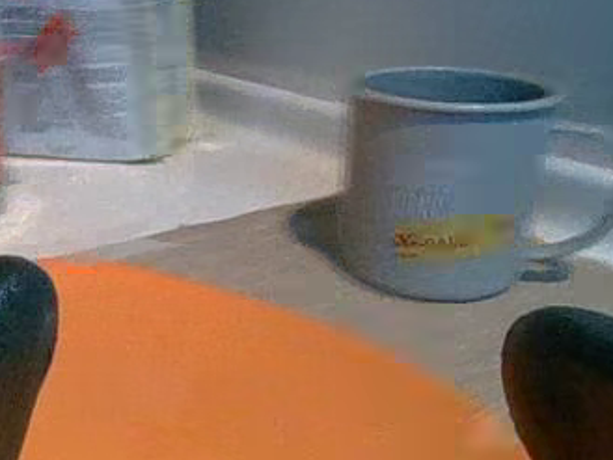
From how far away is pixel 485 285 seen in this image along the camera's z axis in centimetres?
31.7

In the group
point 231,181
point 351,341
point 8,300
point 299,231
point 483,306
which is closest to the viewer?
point 8,300

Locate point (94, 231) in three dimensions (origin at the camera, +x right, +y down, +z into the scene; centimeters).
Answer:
(-10.8, 0.1, 37.6)

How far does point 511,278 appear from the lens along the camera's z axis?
0.327m

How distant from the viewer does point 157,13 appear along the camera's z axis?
1.501ft

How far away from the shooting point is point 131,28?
44.0 cm

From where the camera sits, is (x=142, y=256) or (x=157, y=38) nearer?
(x=142, y=256)

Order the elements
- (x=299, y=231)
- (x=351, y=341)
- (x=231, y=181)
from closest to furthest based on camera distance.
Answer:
(x=351, y=341)
(x=299, y=231)
(x=231, y=181)

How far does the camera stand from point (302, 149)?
1.671 feet

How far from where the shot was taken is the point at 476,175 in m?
0.295

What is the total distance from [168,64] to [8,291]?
41.6 centimetres

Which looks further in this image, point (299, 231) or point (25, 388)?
point (299, 231)

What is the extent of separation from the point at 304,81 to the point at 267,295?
0.247 meters

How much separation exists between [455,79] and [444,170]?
0.077 meters

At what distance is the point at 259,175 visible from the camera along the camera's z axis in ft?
1.529

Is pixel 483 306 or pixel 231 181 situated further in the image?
pixel 231 181

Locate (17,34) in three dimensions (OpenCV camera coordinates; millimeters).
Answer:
(-177, -120, 449)

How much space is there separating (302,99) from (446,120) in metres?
0.249

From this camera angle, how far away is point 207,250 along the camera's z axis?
1.166 feet

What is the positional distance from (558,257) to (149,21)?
0.879 ft

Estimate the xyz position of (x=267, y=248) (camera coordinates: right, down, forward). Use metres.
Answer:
(-0.019, 0.009, 0.360)

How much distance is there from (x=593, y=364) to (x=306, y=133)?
1.439ft

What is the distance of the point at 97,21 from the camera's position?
43.7 cm
